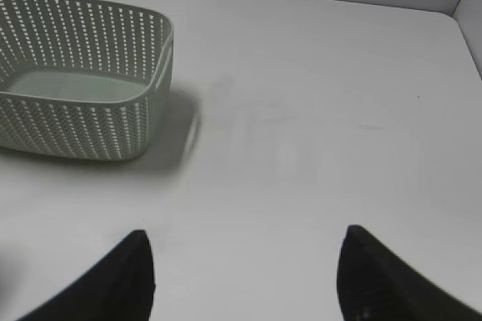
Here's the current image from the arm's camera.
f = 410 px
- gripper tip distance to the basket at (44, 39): 17.2 inches
